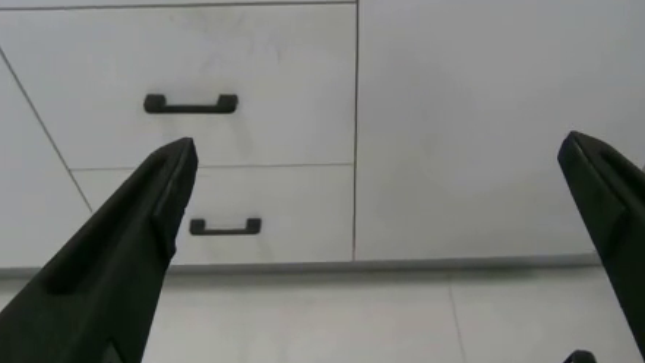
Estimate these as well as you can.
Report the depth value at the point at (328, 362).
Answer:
764 mm
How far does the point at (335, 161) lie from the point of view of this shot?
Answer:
620 mm
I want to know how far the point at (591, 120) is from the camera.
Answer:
573 mm
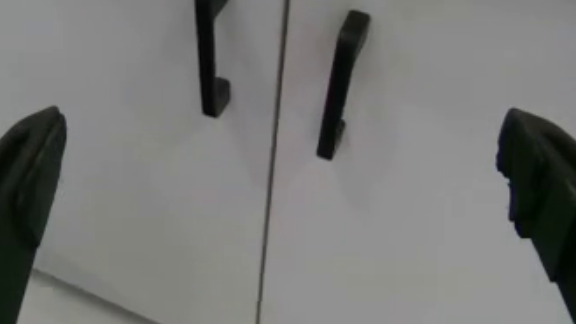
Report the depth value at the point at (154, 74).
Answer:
391 mm
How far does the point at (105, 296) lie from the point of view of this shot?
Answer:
773 mm
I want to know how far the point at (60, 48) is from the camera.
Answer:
408 mm
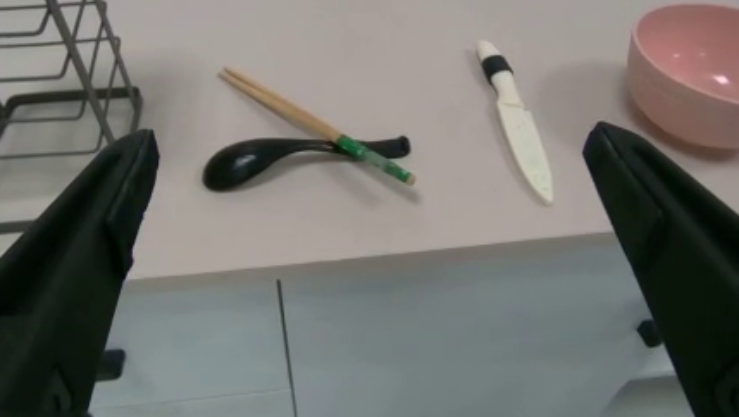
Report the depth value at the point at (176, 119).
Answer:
479 mm
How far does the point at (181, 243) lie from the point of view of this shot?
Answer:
391 mm
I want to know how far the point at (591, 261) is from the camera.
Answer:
465 mm
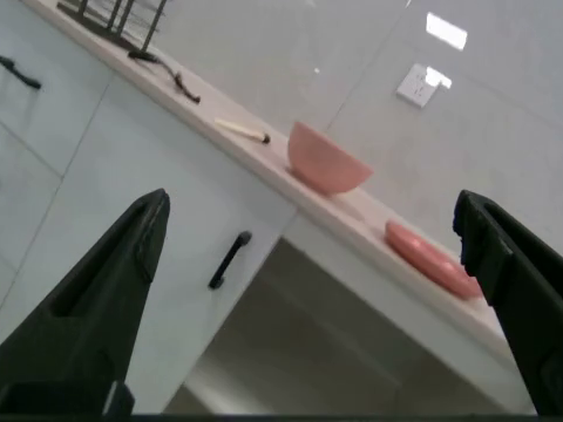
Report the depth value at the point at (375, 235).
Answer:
539 mm
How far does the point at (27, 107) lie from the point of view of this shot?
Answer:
708 mm
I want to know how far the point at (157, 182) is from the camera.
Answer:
603 mm
